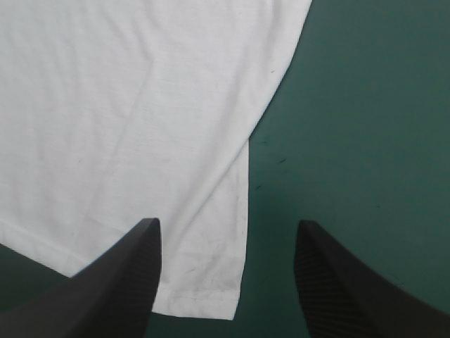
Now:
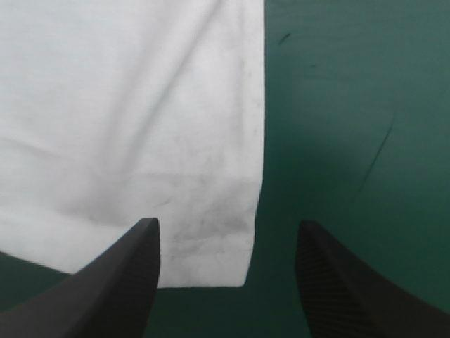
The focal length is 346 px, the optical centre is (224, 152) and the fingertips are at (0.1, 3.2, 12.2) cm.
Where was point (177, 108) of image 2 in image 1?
[204, 218]
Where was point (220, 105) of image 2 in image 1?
[225, 218]
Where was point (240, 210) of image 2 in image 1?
[233, 275]
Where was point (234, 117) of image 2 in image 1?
[232, 224]
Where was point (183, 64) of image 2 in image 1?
[209, 196]
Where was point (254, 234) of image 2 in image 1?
[240, 291]
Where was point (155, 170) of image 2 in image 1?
[189, 251]
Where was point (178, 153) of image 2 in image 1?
[202, 242]
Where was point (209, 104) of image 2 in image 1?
[220, 217]
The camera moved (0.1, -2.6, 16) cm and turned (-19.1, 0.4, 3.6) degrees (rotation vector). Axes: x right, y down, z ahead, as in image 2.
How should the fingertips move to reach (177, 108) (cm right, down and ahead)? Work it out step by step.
In image 1: (204, 218)
Lens distortion: small
With the camera's turn undone = (204, 218) rotated by (19.1, -0.4, -3.6) degrees = (202, 103)
Shift in x = 202 − 177 = 25 px
Pixels from centre = 202 − 224 = -22 px
Depth = (focal length × move right − pixels from centre × move ahead) / shift = (346 × 0.1 − (-22) × 16) / 25 = (34.6 − (-352)) / 25 = 386.6 / 25 = 15.5 cm
Right of the camera = (x − centre x) × depth / focal length = (177 − 224) × 15.5 / 346 = -2.1 cm
Down from the camera = (y − centre y) × depth / focal length = (108 − 152) × 15.5 / 346 = -2.0 cm
Offset = (right, down, depth) − fingertips = (-2.1, -2.0, 15.5) − (0.1, 3.2, 12.2) = (-2.2, -5.2, 3.3) cm
Would the fingertips close on that exact spot? no
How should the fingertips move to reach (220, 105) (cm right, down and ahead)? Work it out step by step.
In image 1: (225, 218)
Lens distortion: small
With the camera's turn undone = (225, 218) rotated by (19.1, -0.4, -3.6) degrees = (223, 101)
Shift in y = 101 − 105 = -4 px, too small to triangulate
Depth by eye ≈ 15.5 cm
Right of the camera = (x − centre x) × depth / focal length = (220 − 224) × 15.5 / 346 = -0.2 cm
Down from the camera = (y − centre y) × depth / focal length = (105 − 152) × 15.5 / 346 = -2.1 cm
Offset = (right, down, depth) − fingertips = (-0.2, -2.1, 15.5) − (0.1, 3.2, 12.2) = (-0.3, -5.3, 3.3) cm
Would the fingertips close on that exact spot? no
